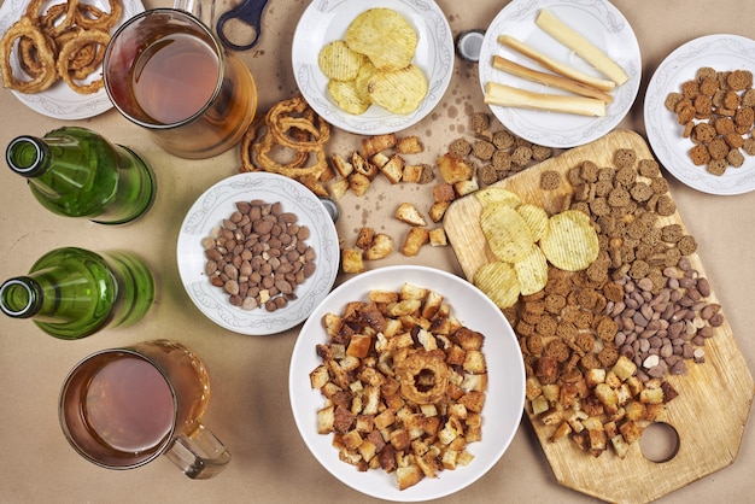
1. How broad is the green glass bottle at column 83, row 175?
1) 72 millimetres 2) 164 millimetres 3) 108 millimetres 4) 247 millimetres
1
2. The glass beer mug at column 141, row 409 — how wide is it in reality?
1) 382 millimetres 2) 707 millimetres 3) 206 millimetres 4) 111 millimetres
4
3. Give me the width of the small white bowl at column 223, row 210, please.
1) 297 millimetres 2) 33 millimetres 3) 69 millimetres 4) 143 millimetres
4
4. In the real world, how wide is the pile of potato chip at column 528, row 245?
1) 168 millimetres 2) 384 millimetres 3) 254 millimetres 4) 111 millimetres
4
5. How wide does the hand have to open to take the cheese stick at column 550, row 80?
10 millimetres
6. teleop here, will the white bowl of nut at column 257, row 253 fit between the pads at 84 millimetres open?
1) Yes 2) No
2
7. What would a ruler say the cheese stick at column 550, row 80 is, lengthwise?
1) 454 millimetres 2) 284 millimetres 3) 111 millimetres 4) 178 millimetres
3
